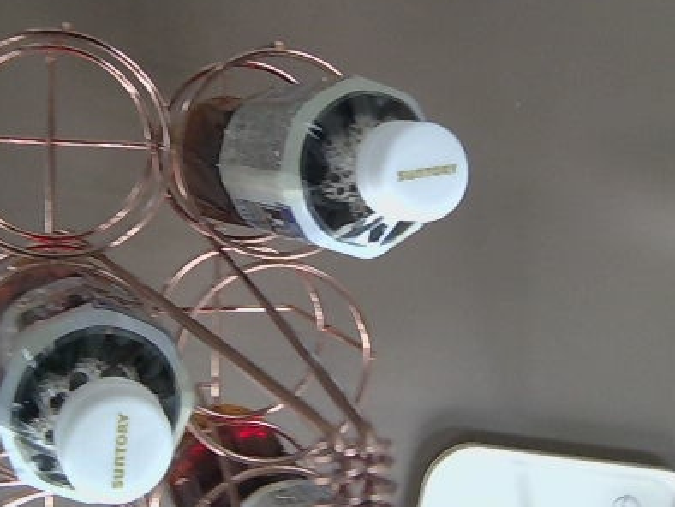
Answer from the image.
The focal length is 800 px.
| the point at 475,156 camera range | 56.0 centimeters |
| the point at 175,9 distance to camera | 48.5 centimeters |
| depth reading for the point at 31,2 | 46.1 centimeters |
